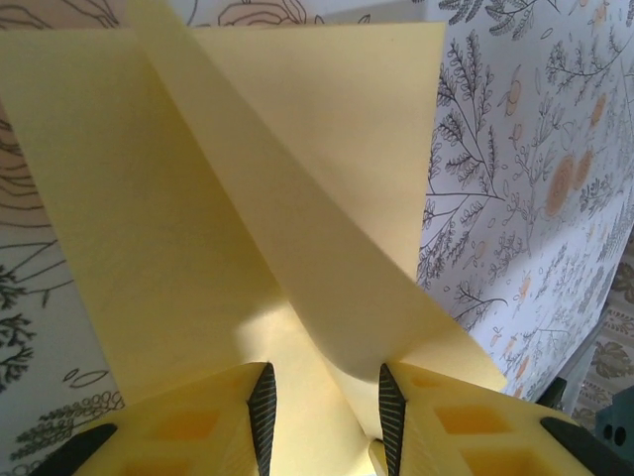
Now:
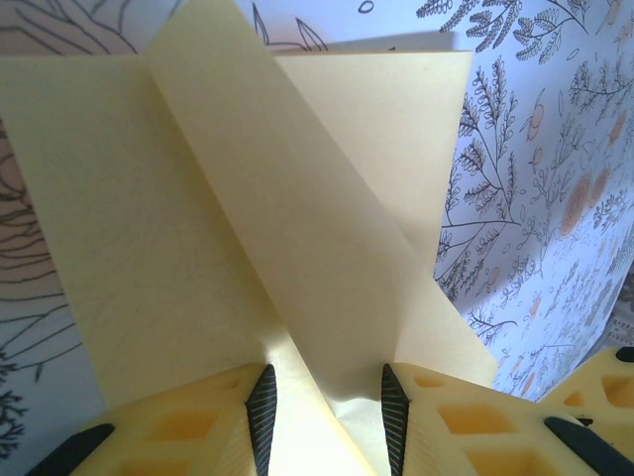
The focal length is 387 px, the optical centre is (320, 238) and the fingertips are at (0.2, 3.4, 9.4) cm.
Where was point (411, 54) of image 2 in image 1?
[386, 22]
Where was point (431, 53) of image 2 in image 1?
[405, 24]
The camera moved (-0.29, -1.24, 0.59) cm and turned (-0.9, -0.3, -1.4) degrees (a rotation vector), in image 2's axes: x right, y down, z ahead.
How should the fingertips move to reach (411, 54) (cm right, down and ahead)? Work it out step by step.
In image 1: (386, 22)
Lens distortion: small
Corrected for the turn = (386, 22) rotated by (0.9, 0.3, 1.4) degrees = (394, 15)
Shift in y = 15 − 54 = -39 px
Pixels from centre = 15 − 238 = -223 px
Depth = (focal length × move down − pixels from centre × move ahead) / shift = (387 × (-1.24) − (-223) × 0.59) / (-39) = (-479.88 − (-131.57)) / (-39) = -348.31 / (-39) = 8.9 cm
Right of the camera = (x − centre x) × depth / focal length = (411 − 320) × 8.9 / 387 = 2.1 cm
Down from the camera = (y − centre y) × depth / focal length = (54 − 238) × 8.9 / 387 = -4.2 cm
Offset = (right, down, depth) − fingertips = (2.1, -4.2, 8.9) − (0.2, 3.4, 9.4) = (1.9, -7.6, -0.5) cm
Between the fingers? no
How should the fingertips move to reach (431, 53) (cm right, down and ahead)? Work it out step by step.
In image 1: (405, 24)
Lens distortion: small
Corrected for the turn = (405, 24) rotated by (0.9, 0.3, 1.4) degrees = (413, 18)
Shift in y = 18 − 53 = -35 px
Pixels from centre = 18 − 238 = -220 px
Depth = (focal length × move down − pixels from centre × move ahead) / shift = (387 × (-1.24) − (-220) × 0.59) / (-35) = (-479.88 − (-129.8)) / (-35) = -350.08 / (-35) = 10.0 cm
Right of the camera = (x − centre x) × depth / focal length = (431 − 320) × 10.0 / 387 = 2.9 cm
Down from the camera = (y − centre y) × depth / focal length = (53 − 238) × 10.0 / 387 = -4.8 cm
Offset = (right, down, depth) − fingertips = (2.9, -4.8, 10.0) − (0.2, 3.4, 9.4) = (2.7, -8.2, 0.6) cm
Between the fingers? no
